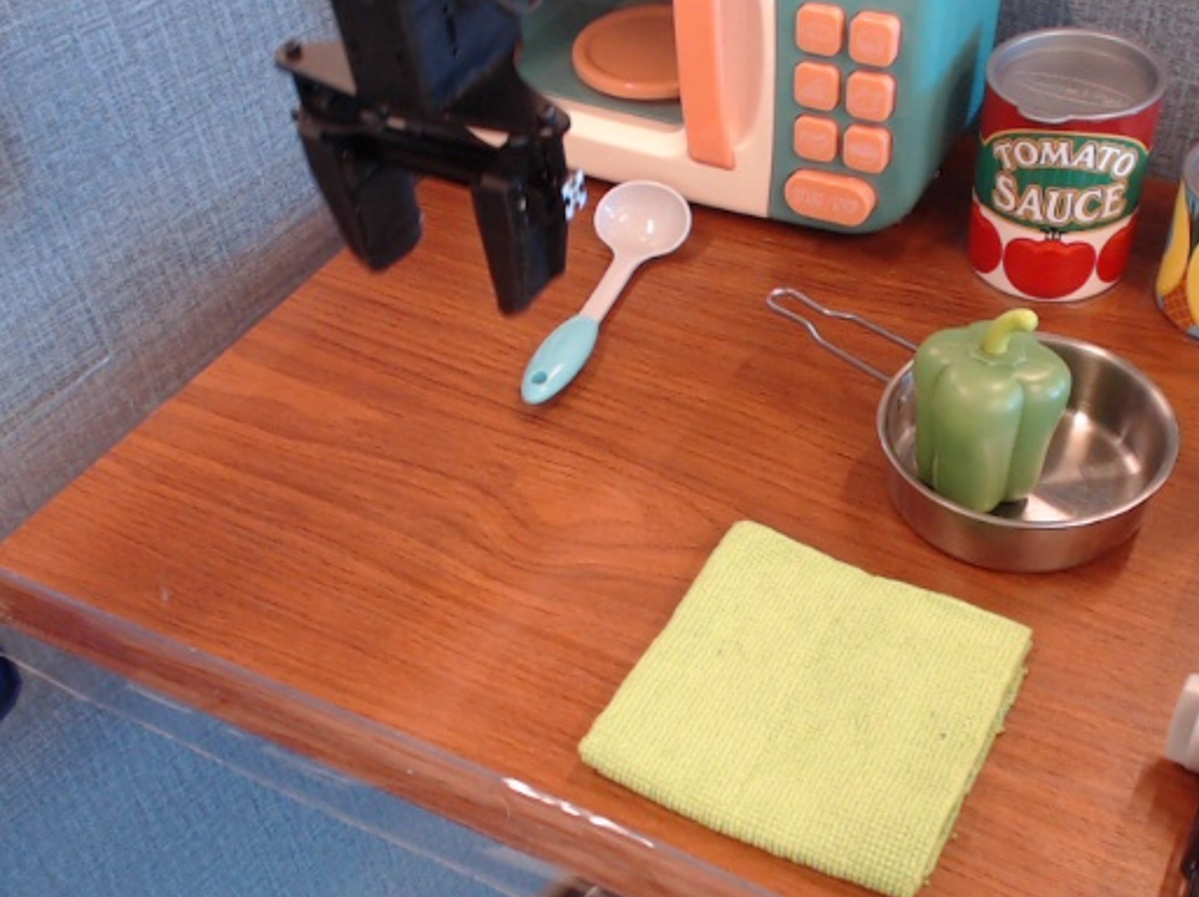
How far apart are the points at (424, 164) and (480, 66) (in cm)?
3.4
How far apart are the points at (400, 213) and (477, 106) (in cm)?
7.4
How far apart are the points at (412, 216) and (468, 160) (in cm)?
6.1
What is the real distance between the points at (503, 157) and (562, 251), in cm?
4.4
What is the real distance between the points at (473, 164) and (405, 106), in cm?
2.5
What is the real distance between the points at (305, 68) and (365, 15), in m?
0.05
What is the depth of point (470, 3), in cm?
39.5
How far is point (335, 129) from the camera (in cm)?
42.8
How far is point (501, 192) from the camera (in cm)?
39.9
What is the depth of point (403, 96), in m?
0.40
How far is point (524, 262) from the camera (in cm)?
41.8
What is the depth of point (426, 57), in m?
0.39
